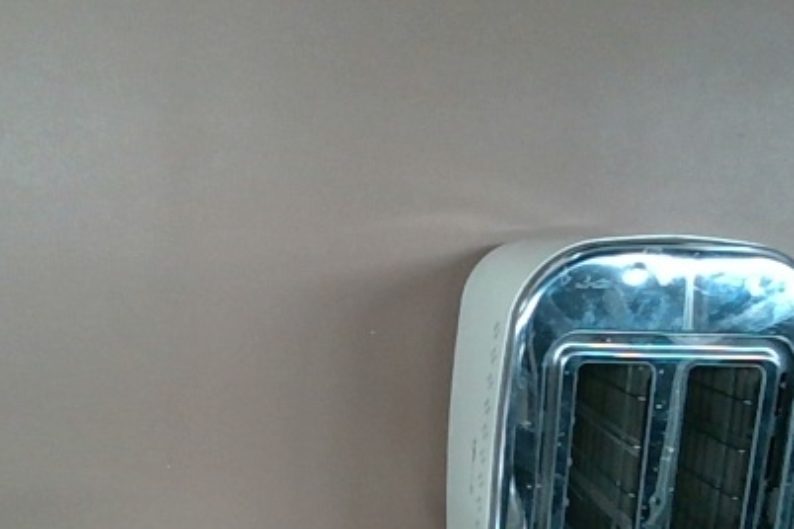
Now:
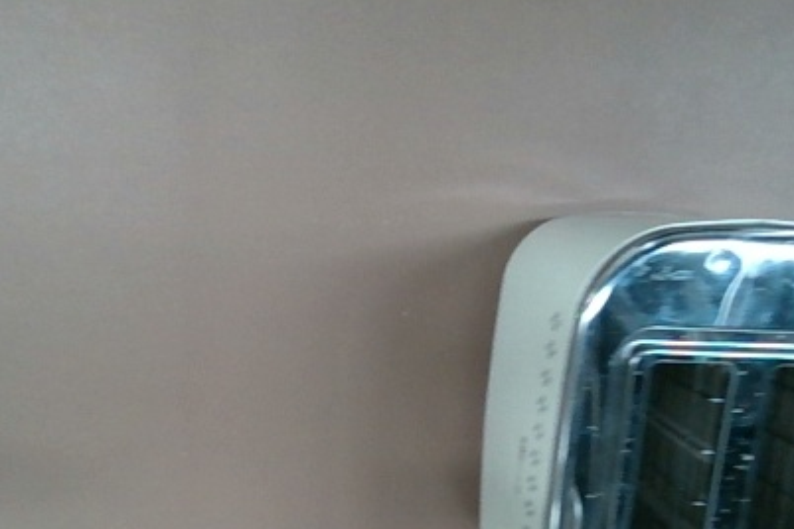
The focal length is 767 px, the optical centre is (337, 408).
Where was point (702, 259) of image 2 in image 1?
[619, 269]
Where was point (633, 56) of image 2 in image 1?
[575, 96]
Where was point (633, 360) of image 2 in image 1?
[562, 361]
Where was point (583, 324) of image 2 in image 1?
[517, 330]
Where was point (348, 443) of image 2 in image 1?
[322, 455]
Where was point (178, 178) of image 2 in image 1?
[162, 210]
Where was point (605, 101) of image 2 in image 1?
[551, 137]
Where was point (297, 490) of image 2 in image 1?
[274, 500]
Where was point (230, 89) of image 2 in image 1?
[209, 130]
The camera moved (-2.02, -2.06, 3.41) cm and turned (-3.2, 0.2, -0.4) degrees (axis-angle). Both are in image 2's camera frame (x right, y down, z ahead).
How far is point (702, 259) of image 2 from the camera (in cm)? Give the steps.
In image 1: (619, 269)
Lens distortion: small
With the camera's turn undone = (619, 269) rotated by (3.2, -0.2, 0.4) degrees = (620, 226)
Shift in x = 620 - 702 = -82 px
Pixels from centre = 620 - 337 = 283 px
Depth = (focal length * move right - pixels from centre * move ahead) / shift = (767 * (-2.02) - 283 * 3.41) / (-82) = (-1549.34 - 965.03) / (-82) = -2514.37 / (-82) = 30.7 cm
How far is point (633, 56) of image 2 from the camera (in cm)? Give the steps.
In image 1: (575, 96)
Lens distortion: small
With the camera's turn undone = (575, 96) rotated by (3.2, -0.2, 0.4) degrees = (580, 47)
Shift in x = 580 - 633 = -53 px
Pixels from centre = 580 - 337 = 243 px
Depth = (focal length * move right - pixels from centre * move ahead) / shift = (767 * (-2.02) - 243 * 3.41) / (-53) = (-1549.34 - 828.63) / (-53) = -2377.97 / (-53) = 44.9 cm
